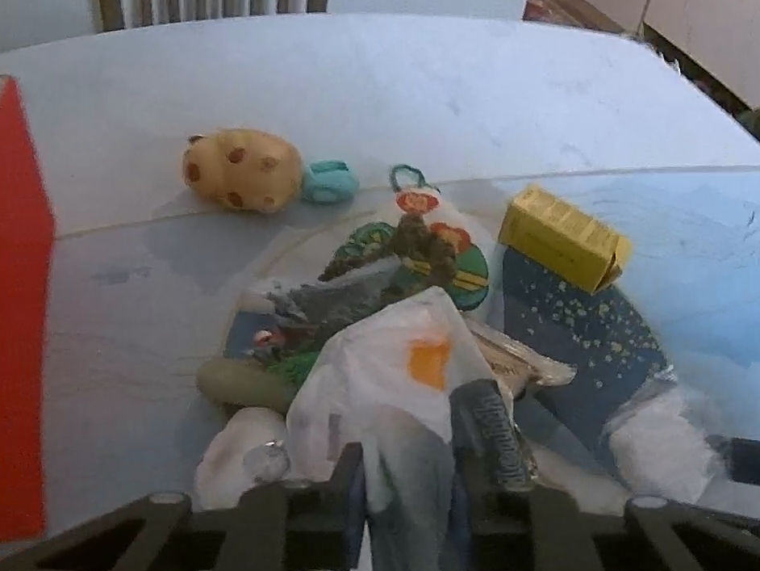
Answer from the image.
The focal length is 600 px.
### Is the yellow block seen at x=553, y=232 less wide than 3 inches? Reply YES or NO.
YES

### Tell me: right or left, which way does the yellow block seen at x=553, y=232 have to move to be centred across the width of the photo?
left

